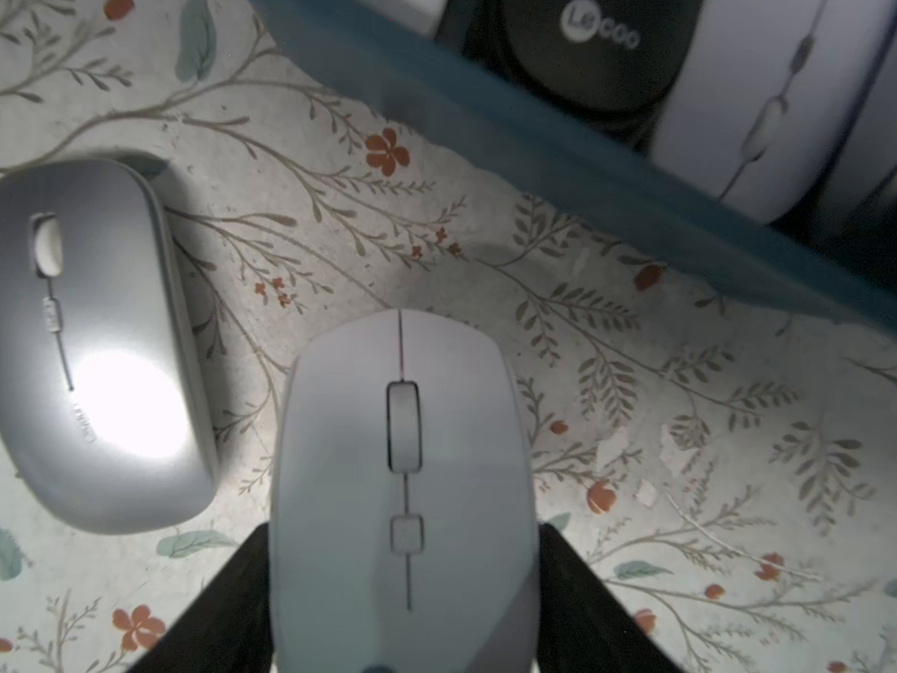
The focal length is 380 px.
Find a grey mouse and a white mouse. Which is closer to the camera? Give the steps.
Grey mouse: pixel (89, 370), depth ≈ 10.5 cm
White mouse: pixel (405, 547), depth ≈ 7.6 cm
Comparison: 7.6 < 10.5
Answer: white mouse
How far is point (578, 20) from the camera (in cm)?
9.4
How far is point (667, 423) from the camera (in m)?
0.146
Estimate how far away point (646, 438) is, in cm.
14.6
